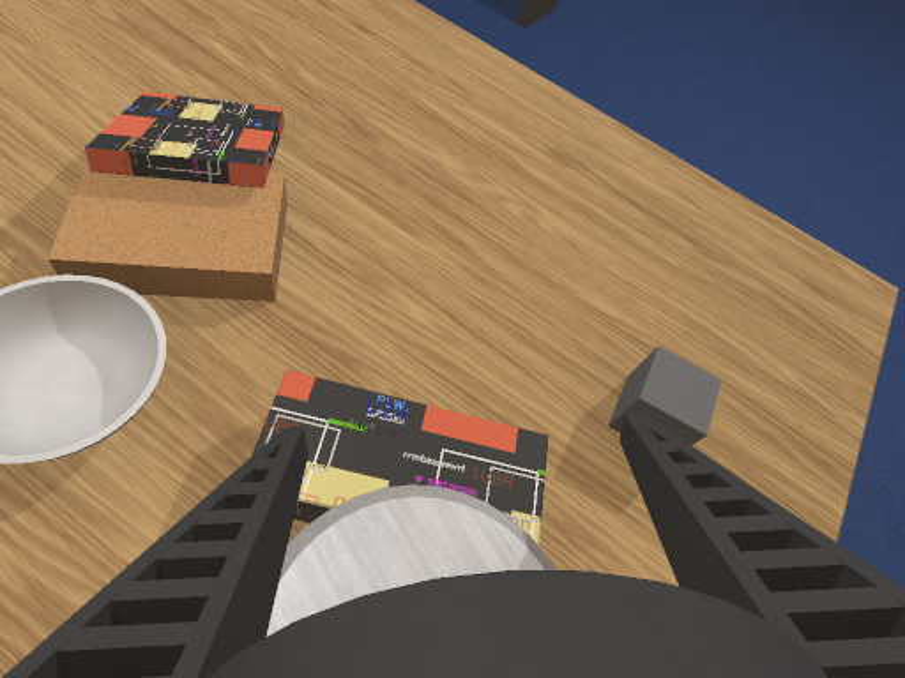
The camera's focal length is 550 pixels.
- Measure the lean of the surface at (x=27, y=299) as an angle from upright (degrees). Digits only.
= 26
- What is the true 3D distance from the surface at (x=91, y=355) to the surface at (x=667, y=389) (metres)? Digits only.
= 0.256
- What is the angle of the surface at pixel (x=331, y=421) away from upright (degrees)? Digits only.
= 90
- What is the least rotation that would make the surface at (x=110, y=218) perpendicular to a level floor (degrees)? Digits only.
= 90
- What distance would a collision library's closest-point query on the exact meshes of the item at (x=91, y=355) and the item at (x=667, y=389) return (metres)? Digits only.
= 0.202
